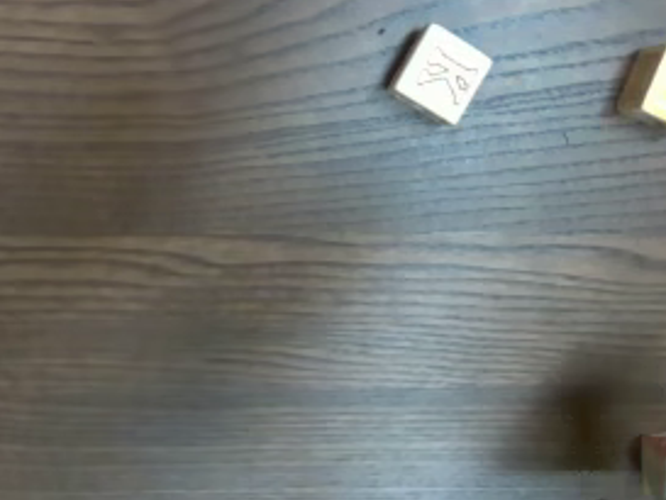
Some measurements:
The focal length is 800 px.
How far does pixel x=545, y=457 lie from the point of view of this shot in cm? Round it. The camera sees pixel x=545, y=457 at a depth of 37 centimetres.
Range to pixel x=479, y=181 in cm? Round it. In this image, the depth of pixel x=479, y=181 is roughly 35 centimetres.
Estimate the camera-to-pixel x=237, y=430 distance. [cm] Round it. Pixel x=237, y=430 lies at roughly 37 centimetres from the camera.
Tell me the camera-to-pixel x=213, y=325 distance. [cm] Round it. Pixel x=213, y=325 lies at roughly 36 centimetres from the camera.
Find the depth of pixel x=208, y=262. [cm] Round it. The distance between the lens and pixel x=208, y=262 is 36 centimetres.
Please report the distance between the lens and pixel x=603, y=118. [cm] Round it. Relative to the camera, pixel x=603, y=118 sits at a depth of 35 centimetres.
